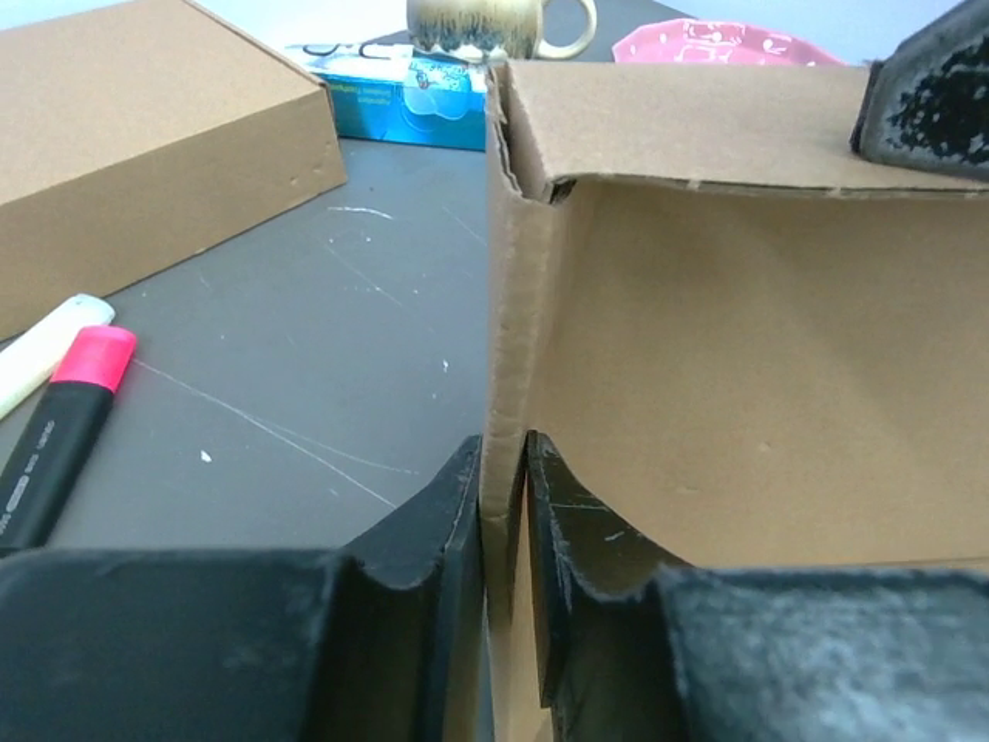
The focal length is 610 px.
Which is in closer range of the fingertips, the paper box seen at x=739, y=309 or the glazed beige mug?
A) the paper box
B) the glazed beige mug
Answer: A)
